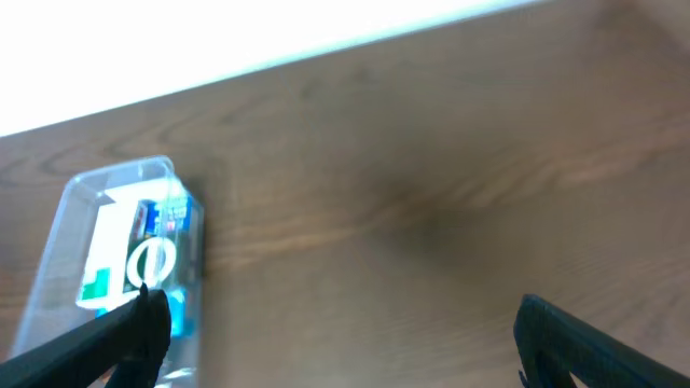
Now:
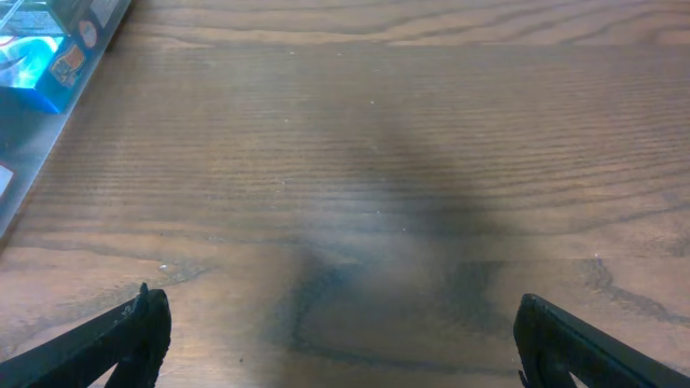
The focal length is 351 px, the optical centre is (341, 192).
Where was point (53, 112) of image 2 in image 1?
[187, 337]
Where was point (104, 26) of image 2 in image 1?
[196, 260]
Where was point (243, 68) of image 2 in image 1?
[289, 273]
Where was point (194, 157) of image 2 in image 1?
[279, 351]
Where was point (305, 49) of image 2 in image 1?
[324, 247]
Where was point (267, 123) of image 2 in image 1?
[316, 314]
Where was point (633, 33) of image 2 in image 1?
[538, 181]
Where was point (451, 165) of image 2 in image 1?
[433, 323]
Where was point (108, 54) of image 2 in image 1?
[203, 279]
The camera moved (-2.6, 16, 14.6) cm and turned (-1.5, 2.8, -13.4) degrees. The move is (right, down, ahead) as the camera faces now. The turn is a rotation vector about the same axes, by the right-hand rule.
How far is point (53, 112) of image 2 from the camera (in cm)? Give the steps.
In image 1: (187, 337)
Lens distortion: small
With the camera's turn undone = (187, 337) rotated by (1.5, -2.8, 13.4) degrees = (139, 288)
Parallax in y = 288 - 112 = 176 px
Pixels from centre = 288 - 192 = 96 px
Depth = (focal length · move down - pixels from centre · move ahead) / parallax = (351 · 16 - 96 · 14.6) / 176 = (5616 - 1401.6) / 176 = 4214.4 / 176 = 23.9 cm
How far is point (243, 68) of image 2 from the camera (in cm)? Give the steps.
In image 1: (289, 273)
Lens distortion: small
With the camera's turn undone = (289, 273) rotated by (1.5, -2.8, 13.4) degrees = (255, 248)
Parallax in y = 248 - 68 = 180 px
Pixels from centre = 248 - 192 = 56 px
Depth = (focal length · move down - pixels from centre · move ahead) / parallax = (351 · 16 - 56 · 14.6) / 180 = (5616 - 817.6) / 180 = 4798.4 / 180 = 26.7 cm
